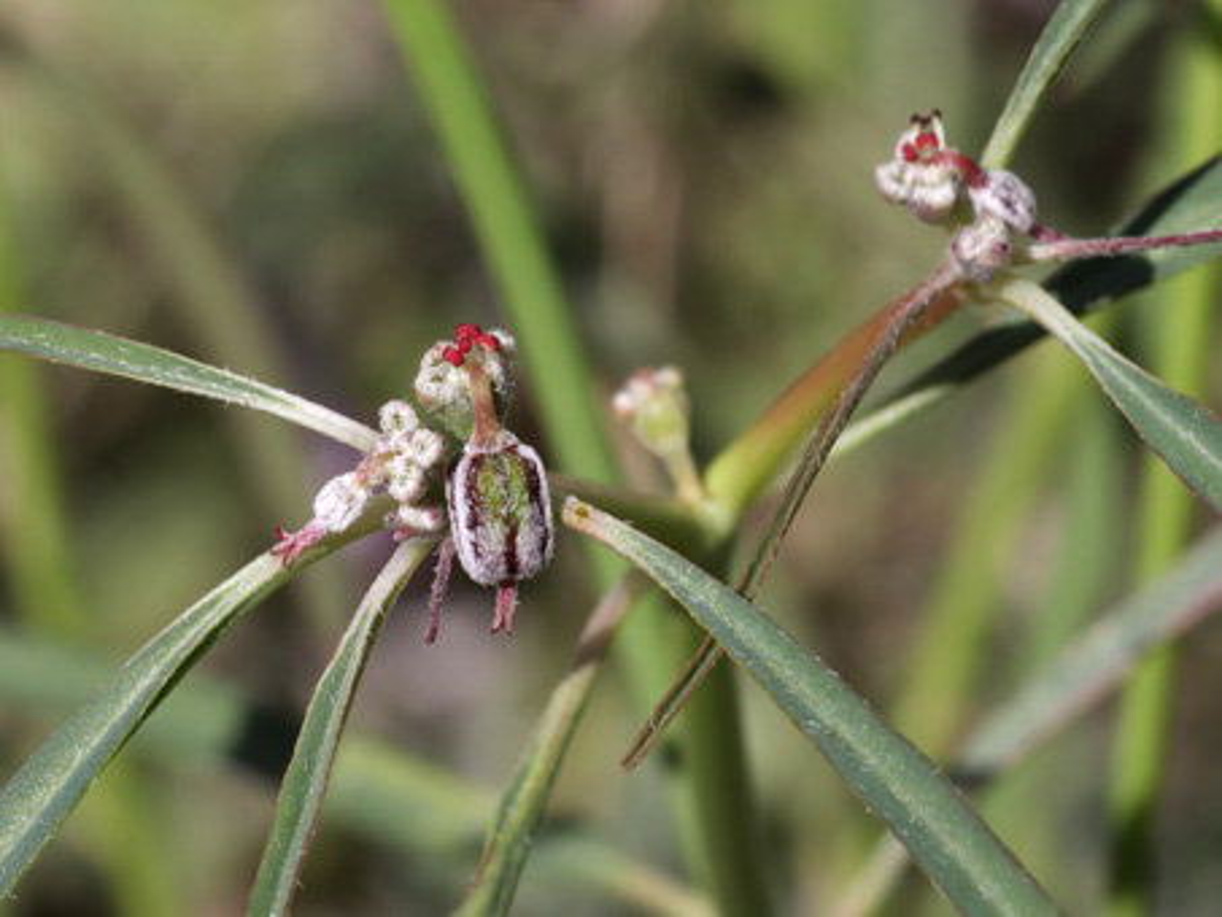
<question>In this picture, how far from the camera is the narrow lance-shaped leaf at (797, 489)? (Unit: cm) Return JSON.</question>
<answer>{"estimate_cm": 7.5}</answer>
